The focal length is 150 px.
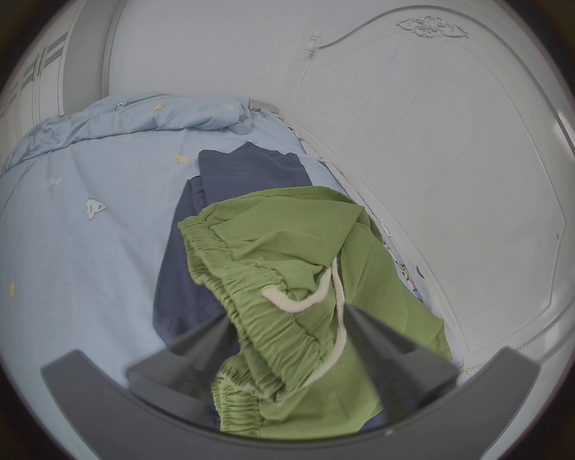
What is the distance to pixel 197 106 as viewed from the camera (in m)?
0.363

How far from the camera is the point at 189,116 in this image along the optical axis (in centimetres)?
34.9

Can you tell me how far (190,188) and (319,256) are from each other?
0.220m

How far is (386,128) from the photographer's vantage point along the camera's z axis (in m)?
0.303

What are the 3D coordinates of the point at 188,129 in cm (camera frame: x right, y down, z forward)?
(-29.7, -30.2, 36.7)

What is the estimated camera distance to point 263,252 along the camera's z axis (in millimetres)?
134

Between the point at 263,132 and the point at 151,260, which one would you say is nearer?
the point at 151,260

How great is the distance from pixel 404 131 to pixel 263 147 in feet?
1.208

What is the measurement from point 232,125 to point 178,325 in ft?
1.720

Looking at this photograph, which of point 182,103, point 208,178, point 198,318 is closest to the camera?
point 198,318

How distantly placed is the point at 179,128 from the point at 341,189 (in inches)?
19.82

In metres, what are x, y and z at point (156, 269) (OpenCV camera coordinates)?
(-0.143, 0.043, 0.136)

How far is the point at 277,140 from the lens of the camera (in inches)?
18.93

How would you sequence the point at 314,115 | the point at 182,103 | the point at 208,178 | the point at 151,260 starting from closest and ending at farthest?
the point at 151,260
the point at 208,178
the point at 182,103
the point at 314,115

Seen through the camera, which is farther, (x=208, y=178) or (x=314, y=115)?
(x=314, y=115)

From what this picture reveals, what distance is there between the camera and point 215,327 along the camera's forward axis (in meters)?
0.071

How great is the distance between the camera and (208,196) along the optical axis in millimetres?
210

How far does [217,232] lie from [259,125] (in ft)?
1.939

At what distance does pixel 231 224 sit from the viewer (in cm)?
16.5

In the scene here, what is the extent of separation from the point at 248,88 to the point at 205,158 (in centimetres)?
127.5

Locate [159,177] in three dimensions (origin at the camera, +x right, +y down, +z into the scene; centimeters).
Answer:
(-22.3, -9.3, 21.6)

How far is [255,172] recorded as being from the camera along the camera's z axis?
0.286 metres
